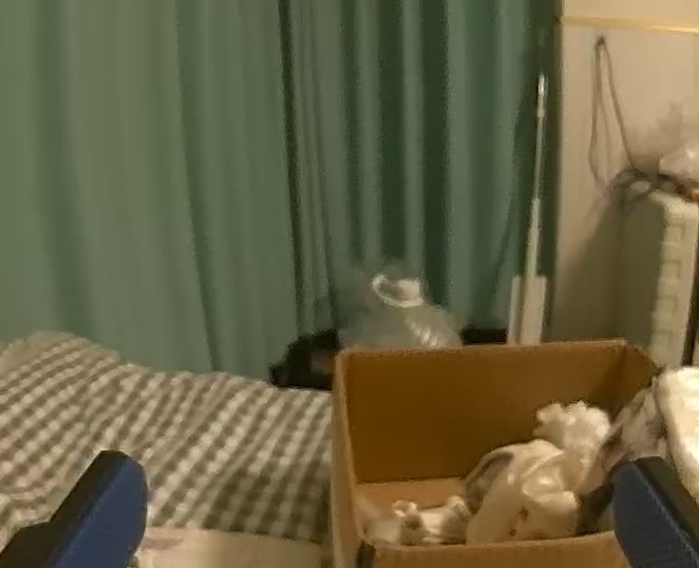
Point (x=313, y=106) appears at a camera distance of 206.1 cm.
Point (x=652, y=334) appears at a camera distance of 169.3 cm.
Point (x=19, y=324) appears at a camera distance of 90.9 cm.
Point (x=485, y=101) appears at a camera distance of 203.0 cm.
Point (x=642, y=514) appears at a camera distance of 9.6 cm.
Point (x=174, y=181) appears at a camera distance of 137.3 cm.
